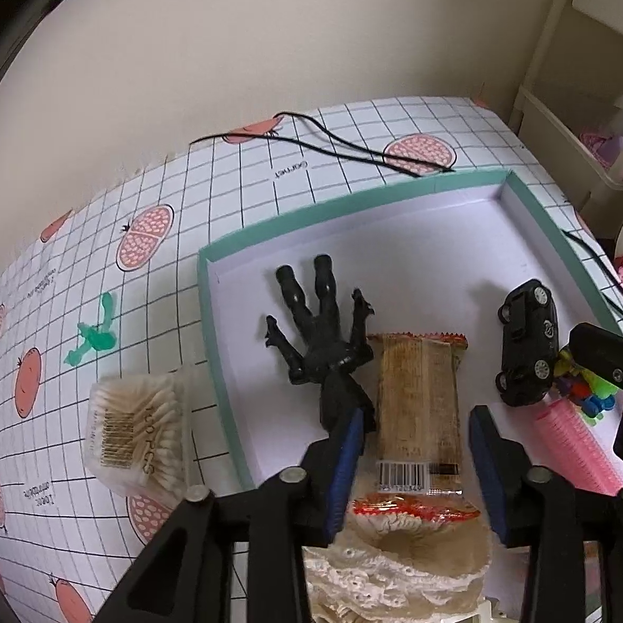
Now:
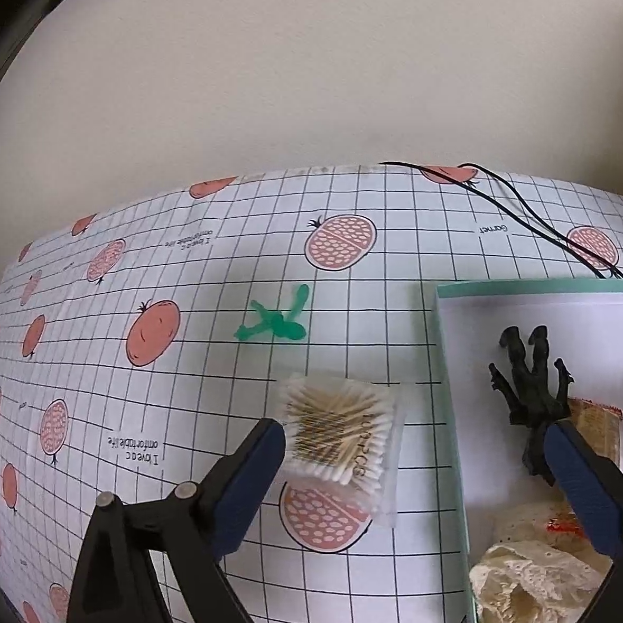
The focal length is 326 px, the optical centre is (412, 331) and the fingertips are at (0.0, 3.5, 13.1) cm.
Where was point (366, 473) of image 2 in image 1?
[161, 469]
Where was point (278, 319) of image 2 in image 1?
[94, 334]
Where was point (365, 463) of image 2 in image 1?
[155, 459]
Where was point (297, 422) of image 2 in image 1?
[103, 431]
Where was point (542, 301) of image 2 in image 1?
[345, 228]
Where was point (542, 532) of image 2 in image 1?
[354, 519]
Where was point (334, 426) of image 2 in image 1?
[127, 426]
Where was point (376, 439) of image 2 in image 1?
[166, 432]
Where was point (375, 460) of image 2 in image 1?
[168, 454]
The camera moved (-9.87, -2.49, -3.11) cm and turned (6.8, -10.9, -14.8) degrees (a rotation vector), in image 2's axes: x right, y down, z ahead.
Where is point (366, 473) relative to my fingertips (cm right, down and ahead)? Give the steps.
In image 1: (161, 469)
Lens distortion: too large to triangulate
Estimated depth ≈ 17.3 cm
Right of the camera ≈ -2.7 cm
Down from the camera ≈ 8.1 cm
From the fingertips = (right, down, depth) - fingertips = (-2.7, 8.1, 17.3) - (0.0, 3.5, 13.1) = (-2.7, 4.6, 4.2) cm
Is that point where the fingertips would close? no
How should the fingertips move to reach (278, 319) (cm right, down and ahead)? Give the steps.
In image 1: (94, 334)
Lens distortion: too large to triangulate
Estimated depth ≈ 23.7 cm
Right of the camera ≈ -10.4 cm
Down from the camera ≈ -1.0 cm
From the fingertips = (right, down, depth) - fingertips = (-10.4, -1.0, 23.7) - (0.0, 3.5, 13.1) = (-10.4, -4.5, 10.6) cm
Is that point where the fingertips would close? no
